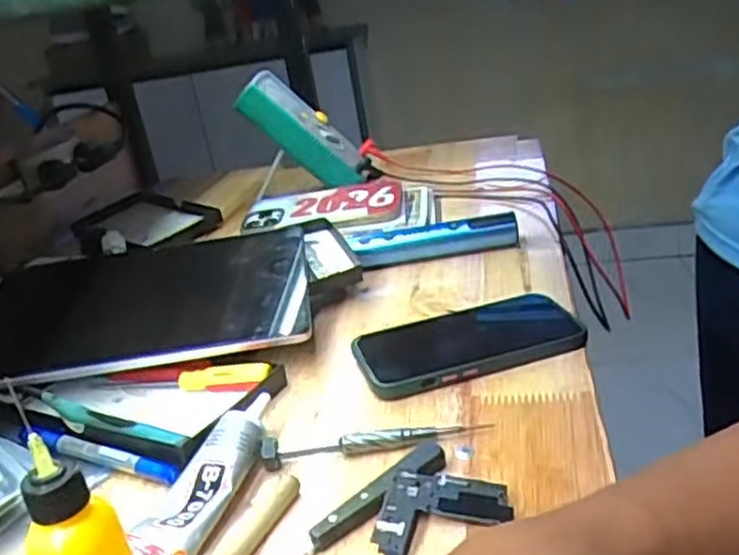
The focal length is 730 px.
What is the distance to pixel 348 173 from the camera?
2.743 ft

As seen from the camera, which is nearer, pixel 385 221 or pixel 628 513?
pixel 628 513

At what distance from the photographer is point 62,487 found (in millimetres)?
273

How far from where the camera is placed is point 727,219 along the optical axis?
690 millimetres

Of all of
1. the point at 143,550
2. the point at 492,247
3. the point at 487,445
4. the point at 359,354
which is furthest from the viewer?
the point at 492,247

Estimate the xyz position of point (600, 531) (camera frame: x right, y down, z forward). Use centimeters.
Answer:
(7.0, 7.7, 22.3)

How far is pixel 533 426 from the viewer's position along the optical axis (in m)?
0.412

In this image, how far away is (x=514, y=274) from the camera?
606mm

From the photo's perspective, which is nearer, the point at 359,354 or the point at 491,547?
the point at 491,547

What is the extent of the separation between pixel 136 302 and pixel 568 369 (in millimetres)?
425

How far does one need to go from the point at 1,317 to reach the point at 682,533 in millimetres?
722

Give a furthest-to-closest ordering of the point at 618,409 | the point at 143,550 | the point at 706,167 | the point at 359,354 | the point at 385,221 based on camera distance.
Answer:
the point at 706,167, the point at 618,409, the point at 385,221, the point at 359,354, the point at 143,550

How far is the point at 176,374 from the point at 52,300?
1.003ft

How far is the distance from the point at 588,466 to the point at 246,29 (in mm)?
2135

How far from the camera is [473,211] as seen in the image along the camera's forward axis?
774mm

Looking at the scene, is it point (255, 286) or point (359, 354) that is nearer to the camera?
point (359, 354)

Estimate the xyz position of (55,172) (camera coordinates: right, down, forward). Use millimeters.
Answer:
(-353, -118, 822)

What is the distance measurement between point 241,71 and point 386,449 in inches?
44.94

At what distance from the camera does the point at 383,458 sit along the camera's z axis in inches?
15.93

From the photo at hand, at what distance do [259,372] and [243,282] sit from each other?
0.347 ft

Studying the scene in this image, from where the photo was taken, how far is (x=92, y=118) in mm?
942

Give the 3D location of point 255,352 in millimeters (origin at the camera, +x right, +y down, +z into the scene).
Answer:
(-77, 50, 491)

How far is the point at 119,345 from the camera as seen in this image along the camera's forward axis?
29.89 inches
